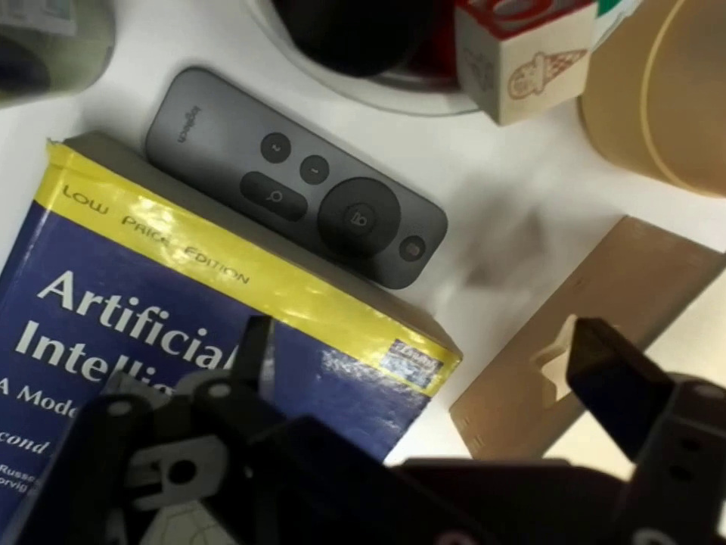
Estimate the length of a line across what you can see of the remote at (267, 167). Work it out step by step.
Actual size ~ 13.9 cm
Edge pixels: (161, 106), (427, 260)
Size in pixels = sqrt((427 - 161)**2 + (260 - 106)**2) = 307 px
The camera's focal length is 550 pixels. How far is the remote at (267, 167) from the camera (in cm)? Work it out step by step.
Depth = focal length * actual size / size in pixels = 550 * 13.9 / 307 = 24.9 cm
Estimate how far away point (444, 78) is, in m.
0.195
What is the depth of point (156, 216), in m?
0.209
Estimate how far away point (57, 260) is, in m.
0.211
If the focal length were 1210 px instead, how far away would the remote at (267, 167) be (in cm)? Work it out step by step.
Depth = focal length * actual size / size in pixels = 1210 * 13.9 / 307 = 54.8 cm
